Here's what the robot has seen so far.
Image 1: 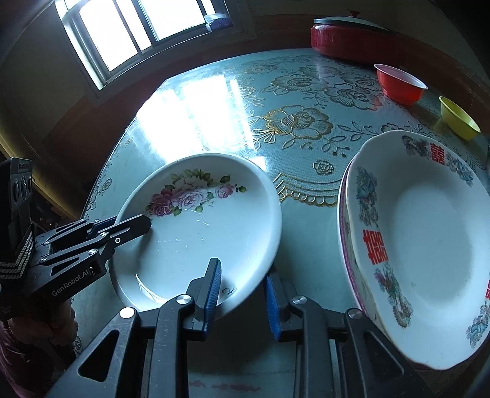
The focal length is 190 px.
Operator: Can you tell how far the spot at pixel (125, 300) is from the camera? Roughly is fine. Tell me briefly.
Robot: Roughly 114 mm.
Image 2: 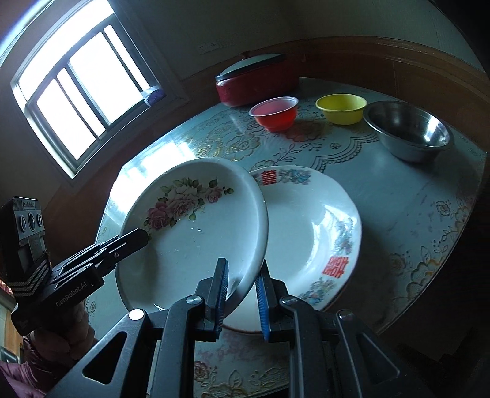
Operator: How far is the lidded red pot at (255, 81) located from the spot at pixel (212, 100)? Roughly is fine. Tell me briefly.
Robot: Around 883 mm.
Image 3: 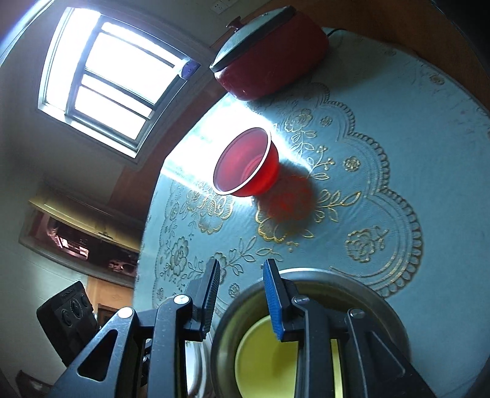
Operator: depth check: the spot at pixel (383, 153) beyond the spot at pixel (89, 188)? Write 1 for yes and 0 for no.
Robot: 0
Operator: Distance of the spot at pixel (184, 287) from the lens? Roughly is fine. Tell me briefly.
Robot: Approximately 337 mm.
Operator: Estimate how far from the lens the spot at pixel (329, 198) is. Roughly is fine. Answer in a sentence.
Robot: The spot at pixel (329, 198) sits about 193 mm away.
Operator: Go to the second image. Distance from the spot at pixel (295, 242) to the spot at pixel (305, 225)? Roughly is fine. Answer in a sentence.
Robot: The distance is about 24 mm.
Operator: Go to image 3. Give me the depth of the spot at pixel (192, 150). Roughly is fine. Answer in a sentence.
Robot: The depth is 613 mm.
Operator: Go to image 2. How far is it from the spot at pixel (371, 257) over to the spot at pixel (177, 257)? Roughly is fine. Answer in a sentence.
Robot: It's about 195 mm.
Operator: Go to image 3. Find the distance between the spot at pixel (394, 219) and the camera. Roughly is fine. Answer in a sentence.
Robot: The depth is 130 mm.
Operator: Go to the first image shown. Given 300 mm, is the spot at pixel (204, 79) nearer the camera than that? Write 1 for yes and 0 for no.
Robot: 0
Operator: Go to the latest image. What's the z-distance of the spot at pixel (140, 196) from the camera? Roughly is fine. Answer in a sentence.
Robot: I'd say 2084 mm.
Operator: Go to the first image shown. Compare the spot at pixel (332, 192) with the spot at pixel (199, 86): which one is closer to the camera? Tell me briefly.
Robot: Looks like the spot at pixel (332, 192).
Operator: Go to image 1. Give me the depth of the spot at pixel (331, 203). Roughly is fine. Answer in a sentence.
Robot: The spot at pixel (331, 203) sits about 146 mm away.
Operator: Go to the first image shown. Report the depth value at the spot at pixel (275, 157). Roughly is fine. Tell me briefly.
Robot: 187 mm from the camera.
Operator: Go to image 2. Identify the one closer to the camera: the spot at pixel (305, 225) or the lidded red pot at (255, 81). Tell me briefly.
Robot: Should be the spot at pixel (305, 225).
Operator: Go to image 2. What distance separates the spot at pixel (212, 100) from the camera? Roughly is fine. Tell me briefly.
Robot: 1228 mm, roughly.
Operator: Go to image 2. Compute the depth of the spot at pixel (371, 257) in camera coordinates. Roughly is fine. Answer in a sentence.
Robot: The spot at pixel (371, 257) sits about 159 mm away.
